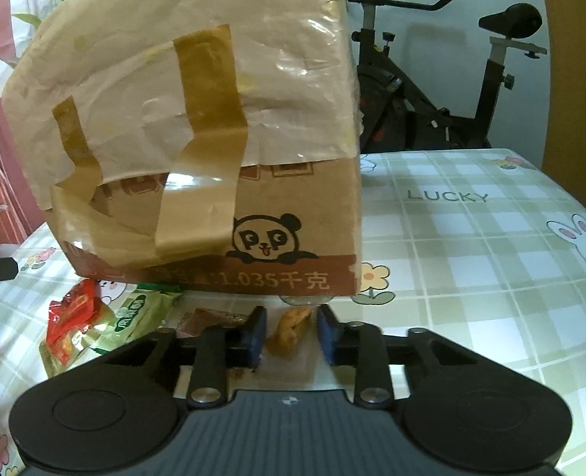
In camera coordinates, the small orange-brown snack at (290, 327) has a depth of 15.1 cm.
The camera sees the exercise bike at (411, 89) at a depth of 95.2 cm.
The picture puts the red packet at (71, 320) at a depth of 18.0 cm.
